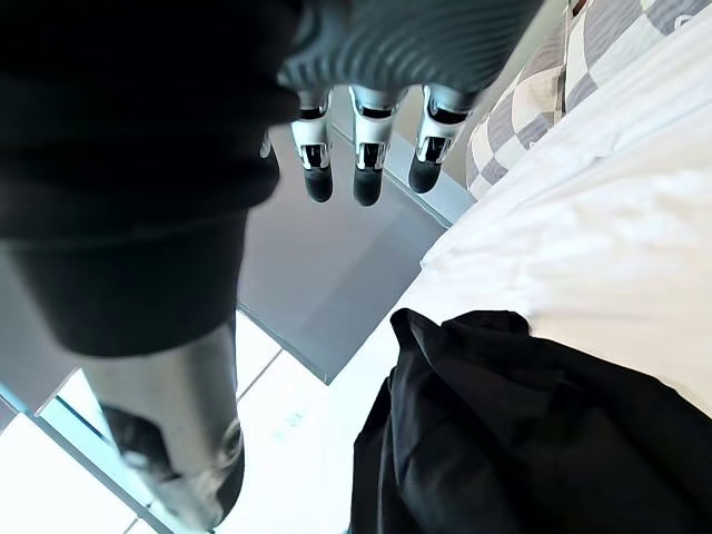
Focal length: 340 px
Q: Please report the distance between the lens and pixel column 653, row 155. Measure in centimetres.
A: 40.6 centimetres
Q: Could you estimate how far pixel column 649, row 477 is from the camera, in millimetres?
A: 167 millimetres
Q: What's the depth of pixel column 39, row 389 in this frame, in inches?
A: 65.3 inches
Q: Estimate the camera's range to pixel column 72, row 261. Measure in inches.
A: 2.1 inches
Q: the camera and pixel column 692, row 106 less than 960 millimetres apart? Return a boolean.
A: true
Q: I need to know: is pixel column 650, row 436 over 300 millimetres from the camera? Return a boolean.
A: false
